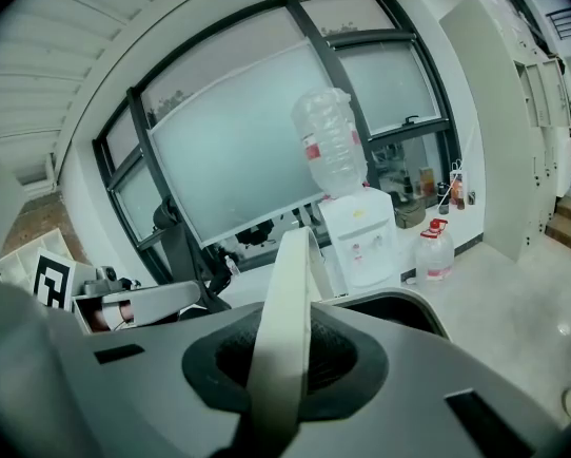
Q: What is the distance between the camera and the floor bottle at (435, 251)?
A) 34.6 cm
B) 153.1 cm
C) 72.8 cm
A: C) 72.8 cm
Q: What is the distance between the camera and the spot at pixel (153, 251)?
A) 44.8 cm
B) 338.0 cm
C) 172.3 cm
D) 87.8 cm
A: C) 172.3 cm
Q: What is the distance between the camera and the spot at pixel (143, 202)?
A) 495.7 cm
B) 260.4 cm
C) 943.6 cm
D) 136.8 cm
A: D) 136.8 cm
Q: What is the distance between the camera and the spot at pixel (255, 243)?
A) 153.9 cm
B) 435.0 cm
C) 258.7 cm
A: A) 153.9 cm
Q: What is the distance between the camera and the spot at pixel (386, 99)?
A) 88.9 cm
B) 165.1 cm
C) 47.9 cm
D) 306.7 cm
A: A) 88.9 cm
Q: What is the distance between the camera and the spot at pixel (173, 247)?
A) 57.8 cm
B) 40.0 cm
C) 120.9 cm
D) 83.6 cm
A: D) 83.6 cm
